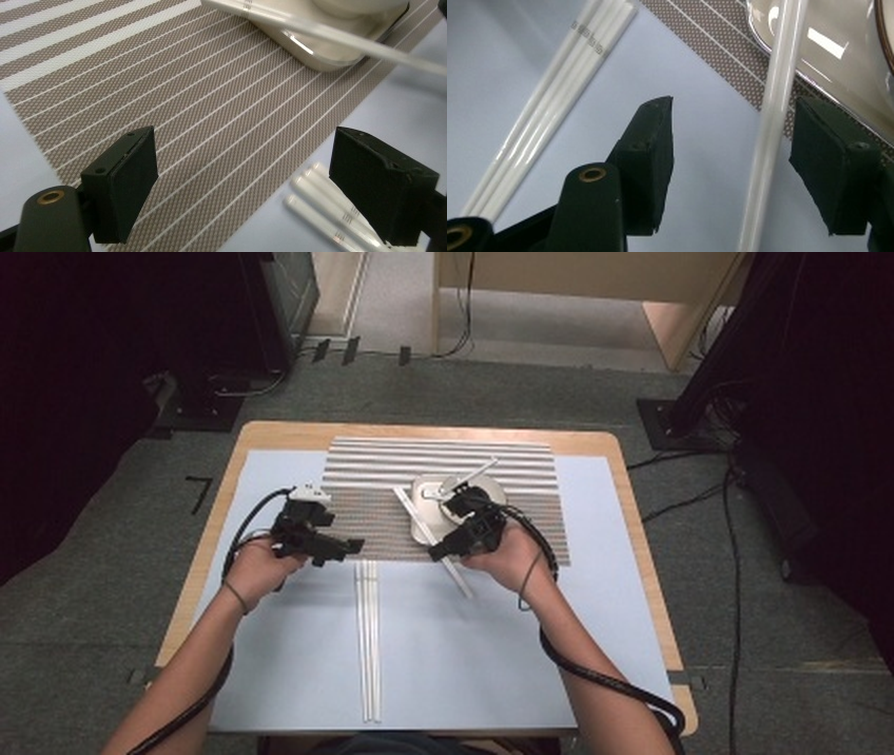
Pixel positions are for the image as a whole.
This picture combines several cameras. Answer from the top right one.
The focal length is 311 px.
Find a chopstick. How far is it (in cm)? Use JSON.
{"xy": [777, 96], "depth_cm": 13.9}
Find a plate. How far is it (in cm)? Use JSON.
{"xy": [827, 53], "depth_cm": 15.3}
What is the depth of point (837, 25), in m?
0.154
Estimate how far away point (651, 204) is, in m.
0.076
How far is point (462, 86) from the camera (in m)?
0.232
